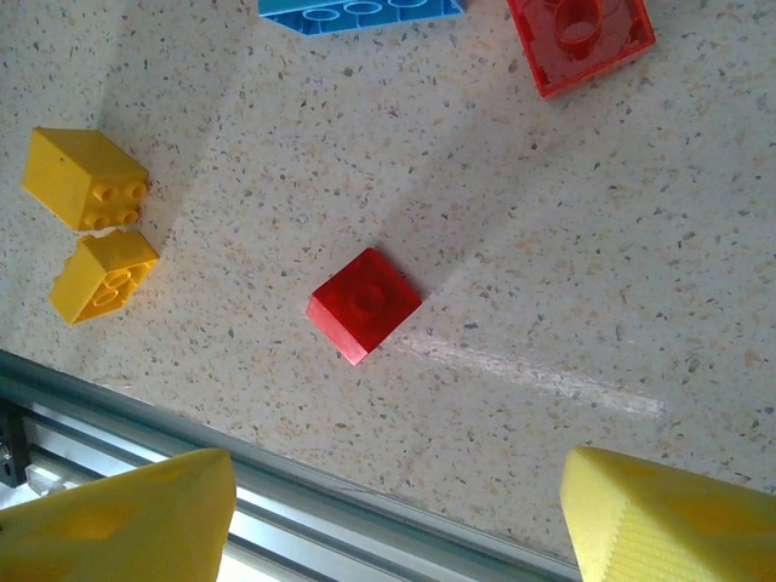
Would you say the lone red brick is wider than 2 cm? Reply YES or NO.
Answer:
YES
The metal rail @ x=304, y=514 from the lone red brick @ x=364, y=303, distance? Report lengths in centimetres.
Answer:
around 14.4 cm
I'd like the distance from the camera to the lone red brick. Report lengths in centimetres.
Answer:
around 18.6 cm
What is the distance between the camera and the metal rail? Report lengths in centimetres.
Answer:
around 26.0 cm
